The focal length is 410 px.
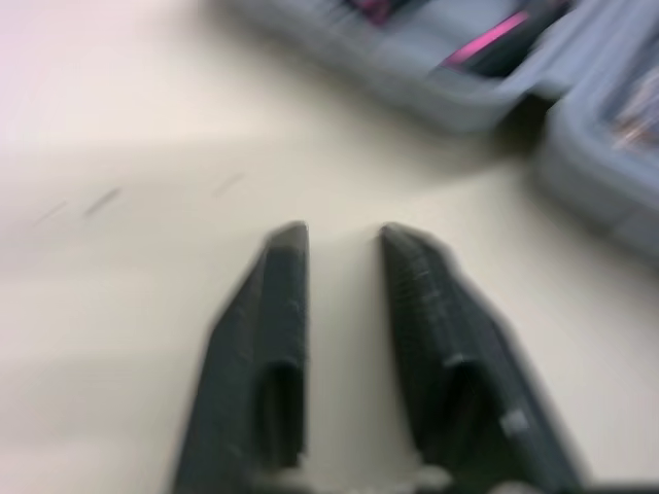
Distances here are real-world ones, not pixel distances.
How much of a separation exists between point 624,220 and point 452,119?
0.155 feet

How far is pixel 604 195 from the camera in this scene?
89 millimetres

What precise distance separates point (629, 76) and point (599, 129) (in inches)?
1.03

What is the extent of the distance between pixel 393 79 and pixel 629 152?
59 mm

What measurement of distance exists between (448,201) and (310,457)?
71mm

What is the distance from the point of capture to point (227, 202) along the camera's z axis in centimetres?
11.0

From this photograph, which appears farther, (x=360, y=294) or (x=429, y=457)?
(x=360, y=294)

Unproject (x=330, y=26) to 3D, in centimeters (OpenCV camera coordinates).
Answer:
(0.0, -6.3, 11.5)

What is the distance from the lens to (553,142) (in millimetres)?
94

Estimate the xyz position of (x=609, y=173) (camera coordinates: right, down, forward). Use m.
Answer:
(0.060, -0.015, 0.085)

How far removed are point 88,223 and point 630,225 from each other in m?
0.136

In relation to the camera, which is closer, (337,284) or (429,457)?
(429,457)

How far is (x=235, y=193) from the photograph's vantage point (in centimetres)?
11.1

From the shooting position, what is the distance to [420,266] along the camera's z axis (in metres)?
0.072

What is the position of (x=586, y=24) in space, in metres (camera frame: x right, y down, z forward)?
(0.070, -0.060, 0.109)

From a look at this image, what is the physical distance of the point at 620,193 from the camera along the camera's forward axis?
0.086 meters

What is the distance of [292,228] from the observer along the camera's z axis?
0.099 m

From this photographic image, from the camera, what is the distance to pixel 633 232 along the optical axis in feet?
0.299

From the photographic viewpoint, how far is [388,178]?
111 millimetres
